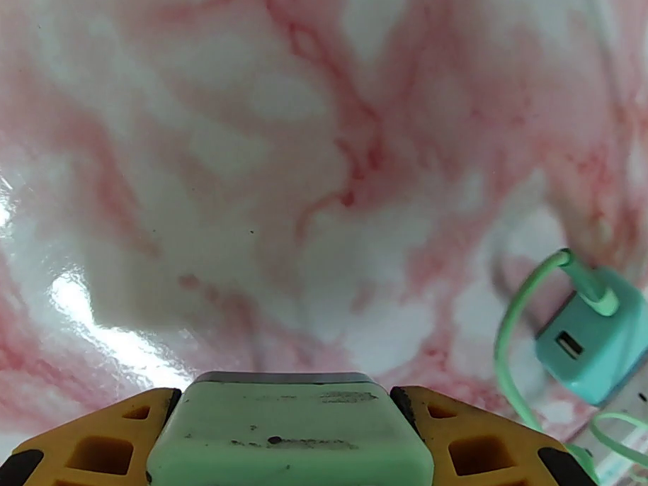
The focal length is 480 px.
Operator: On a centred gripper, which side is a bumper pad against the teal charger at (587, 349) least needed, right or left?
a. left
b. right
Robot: a.
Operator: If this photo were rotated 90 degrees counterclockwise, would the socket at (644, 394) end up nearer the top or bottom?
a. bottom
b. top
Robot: b.
